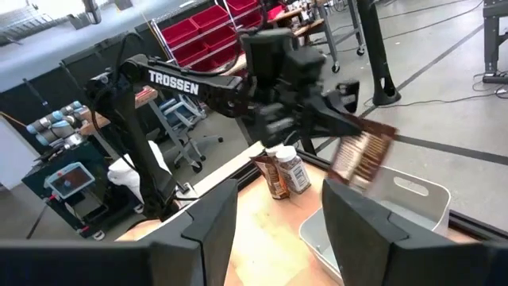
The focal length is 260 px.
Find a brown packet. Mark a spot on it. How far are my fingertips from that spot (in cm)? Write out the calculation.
Where the fingertips would meet: pixel (279, 187), depth: about 10.9 cm
Brown packet: pixel (265, 164), depth: about 57.3 cm
Forward = object depth - fingertip depth = 57.3 - 10.9 = 46.4 cm
Right of the fingertips: about 1.3 cm
Down from the fingertips: about 2.6 cm
Total distance = sqrt(forward^2 + right^2 + down^2) = sqrt(46.4^2 + 1.3^2 + 2.6^2) = 46.5 cm
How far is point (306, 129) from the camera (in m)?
0.357
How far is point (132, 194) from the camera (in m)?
2.431
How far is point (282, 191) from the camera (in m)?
0.594
